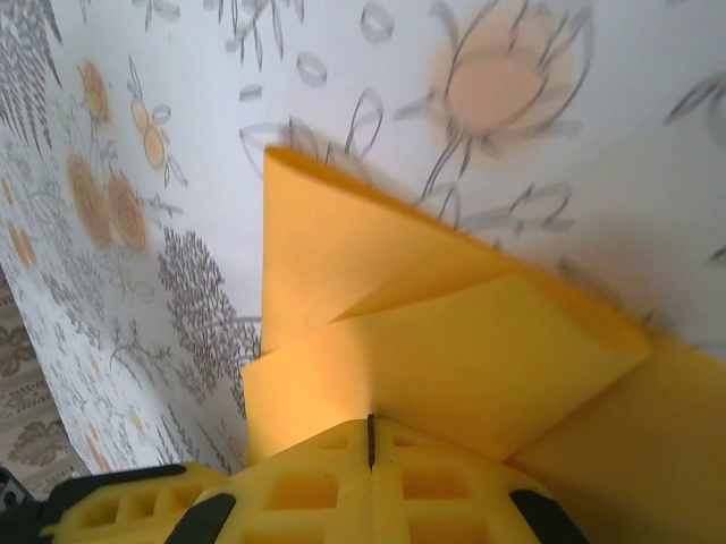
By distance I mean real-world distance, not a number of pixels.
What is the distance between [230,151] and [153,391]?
15.0cm

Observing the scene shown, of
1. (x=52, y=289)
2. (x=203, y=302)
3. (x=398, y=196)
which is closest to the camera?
(x=398, y=196)

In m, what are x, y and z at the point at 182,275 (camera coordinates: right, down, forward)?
(-0.058, 0.001, 0.139)

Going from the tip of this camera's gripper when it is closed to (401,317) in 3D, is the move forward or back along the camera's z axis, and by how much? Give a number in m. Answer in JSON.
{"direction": "back", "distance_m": 0.017}

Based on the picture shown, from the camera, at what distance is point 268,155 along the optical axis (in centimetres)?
8.6

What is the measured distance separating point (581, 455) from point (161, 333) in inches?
6.07

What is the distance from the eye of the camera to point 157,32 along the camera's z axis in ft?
0.342

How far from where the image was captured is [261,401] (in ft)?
0.394

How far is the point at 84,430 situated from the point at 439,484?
1.478ft

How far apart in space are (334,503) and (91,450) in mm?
461

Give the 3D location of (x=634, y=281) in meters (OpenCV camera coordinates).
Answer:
(0.031, 0.001, 0.051)

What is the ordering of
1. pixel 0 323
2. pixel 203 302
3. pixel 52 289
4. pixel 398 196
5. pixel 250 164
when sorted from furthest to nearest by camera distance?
1. pixel 0 323
2. pixel 52 289
3. pixel 203 302
4. pixel 250 164
5. pixel 398 196

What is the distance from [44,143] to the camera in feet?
0.652

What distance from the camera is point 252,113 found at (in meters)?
0.090

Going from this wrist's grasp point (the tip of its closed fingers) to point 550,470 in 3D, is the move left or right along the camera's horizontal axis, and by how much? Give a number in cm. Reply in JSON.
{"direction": "right", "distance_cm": 2.7}

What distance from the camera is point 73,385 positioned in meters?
0.372

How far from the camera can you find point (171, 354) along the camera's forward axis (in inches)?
6.68

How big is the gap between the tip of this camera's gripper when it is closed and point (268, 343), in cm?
3.5

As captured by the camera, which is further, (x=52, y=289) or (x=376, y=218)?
(x=52, y=289)

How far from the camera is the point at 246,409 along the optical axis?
0.129 meters

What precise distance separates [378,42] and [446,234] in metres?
0.030

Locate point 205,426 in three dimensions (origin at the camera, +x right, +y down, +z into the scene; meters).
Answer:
(-0.062, 0.059, 0.169)

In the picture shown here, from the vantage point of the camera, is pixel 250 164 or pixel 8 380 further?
pixel 8 380

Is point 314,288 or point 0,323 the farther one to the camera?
point 0,323

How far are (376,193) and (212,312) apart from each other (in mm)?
80

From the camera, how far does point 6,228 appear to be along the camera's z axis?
1.148 ft

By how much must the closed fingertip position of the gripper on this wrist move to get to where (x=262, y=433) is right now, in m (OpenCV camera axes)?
(-0.031, 0.010, 0.032)
